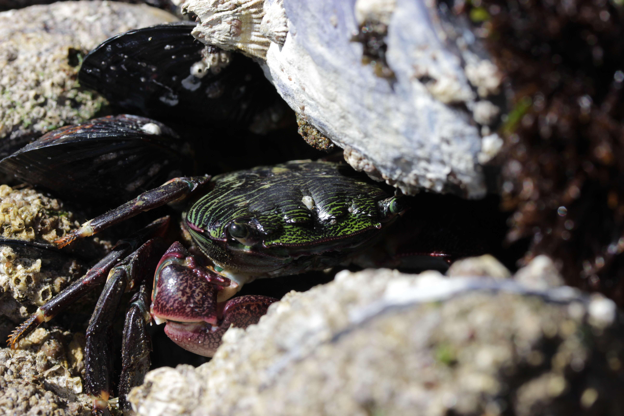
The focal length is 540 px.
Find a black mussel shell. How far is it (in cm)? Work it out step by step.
Pixel: (171, 80)
Edges: (85, 59), (280, 98)
Span in pixels = √((280 − 85)² + (98 − 59)²) = 199 px
Actual span ≈ 3.8 cm
Depth = focal length × actual span / span in pixels = 540 × 3.8 / 199 = 10.3 cm
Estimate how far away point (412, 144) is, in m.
0.07
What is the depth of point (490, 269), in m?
0.06
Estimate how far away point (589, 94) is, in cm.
5.7
